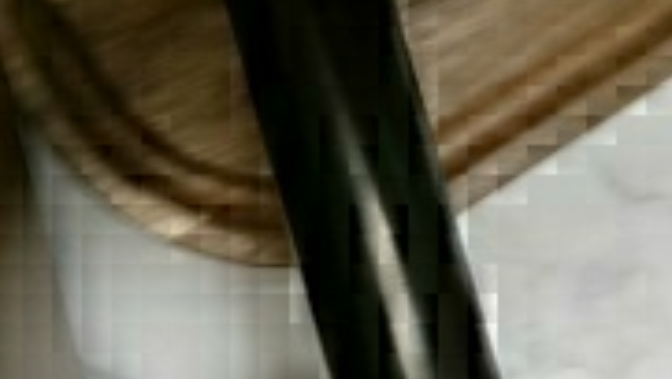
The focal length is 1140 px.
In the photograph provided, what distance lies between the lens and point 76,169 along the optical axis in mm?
205

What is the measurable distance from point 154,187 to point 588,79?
0.085 m

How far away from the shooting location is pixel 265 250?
21.2cm

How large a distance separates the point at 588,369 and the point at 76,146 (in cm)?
11.0

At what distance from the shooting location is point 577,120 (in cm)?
22.4

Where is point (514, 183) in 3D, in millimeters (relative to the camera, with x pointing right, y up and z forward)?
(35, 1, 233)

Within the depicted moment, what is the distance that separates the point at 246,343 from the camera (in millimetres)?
228

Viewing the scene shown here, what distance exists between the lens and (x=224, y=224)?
0.210 meters

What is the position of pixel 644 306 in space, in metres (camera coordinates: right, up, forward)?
(0.061, -0.023, 0.237)

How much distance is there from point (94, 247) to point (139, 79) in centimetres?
3.7

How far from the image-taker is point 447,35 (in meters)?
0.216

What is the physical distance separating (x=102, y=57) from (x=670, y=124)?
113mm

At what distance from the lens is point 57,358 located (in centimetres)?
20.6

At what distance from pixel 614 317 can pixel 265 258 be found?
0.073 m

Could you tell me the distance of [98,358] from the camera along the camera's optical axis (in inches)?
8.83

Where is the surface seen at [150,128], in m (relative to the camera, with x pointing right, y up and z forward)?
(-0.034, 0.011, 0.208)

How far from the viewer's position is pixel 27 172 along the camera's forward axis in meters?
0.211
